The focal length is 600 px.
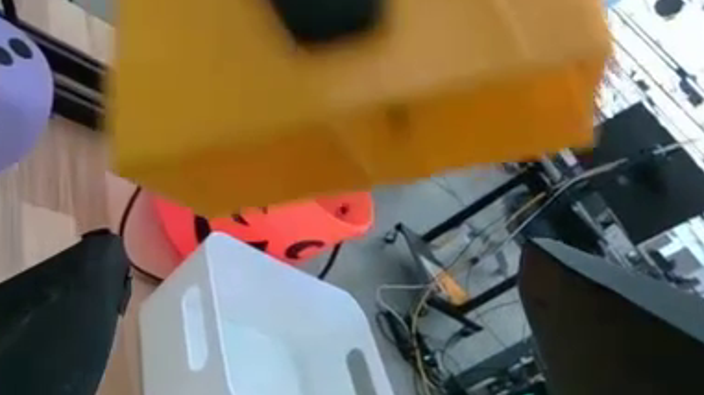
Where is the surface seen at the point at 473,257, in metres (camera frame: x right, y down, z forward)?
(0.688, 0.342, 3.663)

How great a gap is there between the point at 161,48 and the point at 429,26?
1.44 inches

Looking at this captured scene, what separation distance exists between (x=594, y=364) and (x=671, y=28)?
191.21 inches

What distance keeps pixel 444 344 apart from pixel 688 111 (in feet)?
7.570

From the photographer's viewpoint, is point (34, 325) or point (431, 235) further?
point (431, 235)

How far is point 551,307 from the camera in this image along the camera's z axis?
0.340ft

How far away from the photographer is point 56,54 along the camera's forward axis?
19.03 inches

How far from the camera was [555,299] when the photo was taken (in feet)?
0.335

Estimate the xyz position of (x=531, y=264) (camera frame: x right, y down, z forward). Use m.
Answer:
(0.030, 0.011, 0.111)

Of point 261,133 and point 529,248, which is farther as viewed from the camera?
point 529,248

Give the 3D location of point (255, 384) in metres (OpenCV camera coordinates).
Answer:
(-0.080, 0.152, 0.496)

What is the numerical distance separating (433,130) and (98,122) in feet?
1.577

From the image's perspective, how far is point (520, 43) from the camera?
70 millimetres

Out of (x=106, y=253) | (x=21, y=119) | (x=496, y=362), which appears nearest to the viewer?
(x=106, y=253)

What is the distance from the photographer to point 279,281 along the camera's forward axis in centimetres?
47.9

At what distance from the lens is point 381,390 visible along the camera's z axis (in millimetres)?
510

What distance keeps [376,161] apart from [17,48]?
34.1cm

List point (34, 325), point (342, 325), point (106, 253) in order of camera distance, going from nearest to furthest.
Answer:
point (34, 325)
point (106, 253)
point (342, 325)

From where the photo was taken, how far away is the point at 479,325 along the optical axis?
350.2 centimetres

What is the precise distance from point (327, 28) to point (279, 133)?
1.5 cm

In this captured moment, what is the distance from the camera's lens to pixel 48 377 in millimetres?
75

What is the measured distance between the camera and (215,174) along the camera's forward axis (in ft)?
0.284

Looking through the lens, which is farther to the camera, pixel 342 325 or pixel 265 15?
pixel 342 325
